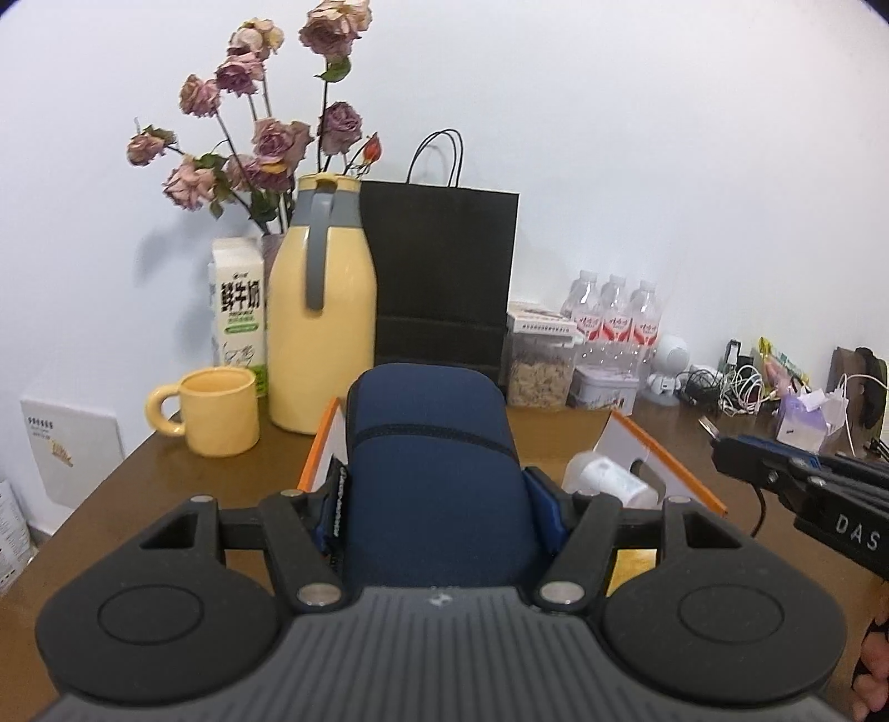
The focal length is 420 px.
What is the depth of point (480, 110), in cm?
61.5
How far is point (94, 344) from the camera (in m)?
0.69
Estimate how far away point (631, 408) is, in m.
0.65
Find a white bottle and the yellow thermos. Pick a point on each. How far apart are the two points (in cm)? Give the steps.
White bottle: at (609, 481), depth ≈ 32.4 cm
Yellow thermos: at (325, 328), depth ≈ 45.7 cm
Difference in the image plane ≈ 30.8 cm
Depth difference = 45.7 - 32.4 = 13.3 cm
Straight-line distance = √(difference in the image plane² + depth difference²) = √(30.8² + 13.3²) = 33.5 cm
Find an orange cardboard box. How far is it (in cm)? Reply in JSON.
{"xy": [667, 472], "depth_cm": 35.0}
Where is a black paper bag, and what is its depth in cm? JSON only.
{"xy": [445, 278], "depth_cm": 59.6}
